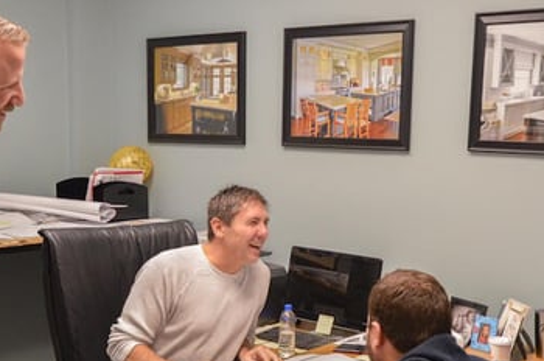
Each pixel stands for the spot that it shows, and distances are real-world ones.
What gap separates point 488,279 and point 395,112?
0.76 metres

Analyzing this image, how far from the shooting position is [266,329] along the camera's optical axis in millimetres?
3006

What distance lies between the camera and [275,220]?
3585mm

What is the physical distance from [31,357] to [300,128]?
1848mm

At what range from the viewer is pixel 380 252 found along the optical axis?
323cm

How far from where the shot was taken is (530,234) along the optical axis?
2.82 m

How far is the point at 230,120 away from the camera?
3725 mm

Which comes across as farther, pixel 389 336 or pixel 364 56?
pixel 364 56

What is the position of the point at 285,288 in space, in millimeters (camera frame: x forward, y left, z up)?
(3262, -56, -453)

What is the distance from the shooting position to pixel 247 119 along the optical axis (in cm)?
367

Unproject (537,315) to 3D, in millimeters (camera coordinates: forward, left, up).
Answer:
(2704, -949, -481)

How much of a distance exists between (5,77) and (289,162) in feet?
6.77

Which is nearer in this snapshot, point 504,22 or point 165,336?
point 165,336

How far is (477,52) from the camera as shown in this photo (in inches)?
115

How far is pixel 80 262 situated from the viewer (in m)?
2.39

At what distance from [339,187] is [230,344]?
1.18 m

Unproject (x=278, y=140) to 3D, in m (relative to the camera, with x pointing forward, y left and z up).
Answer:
(3.57, -0.03, 0.18)

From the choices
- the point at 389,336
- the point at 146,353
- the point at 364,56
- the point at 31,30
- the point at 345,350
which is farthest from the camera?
the point at 31,30

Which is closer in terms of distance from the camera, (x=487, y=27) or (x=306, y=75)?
(x=487, y=27)

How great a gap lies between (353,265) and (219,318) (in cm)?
86

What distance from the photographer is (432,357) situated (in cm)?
139

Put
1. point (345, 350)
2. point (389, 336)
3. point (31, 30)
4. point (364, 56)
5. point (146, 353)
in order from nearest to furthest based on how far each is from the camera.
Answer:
point (389, 336), point (146, 353), point (345, 350), point (364, 56), point (31, 30)

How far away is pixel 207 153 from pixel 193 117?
19 cm
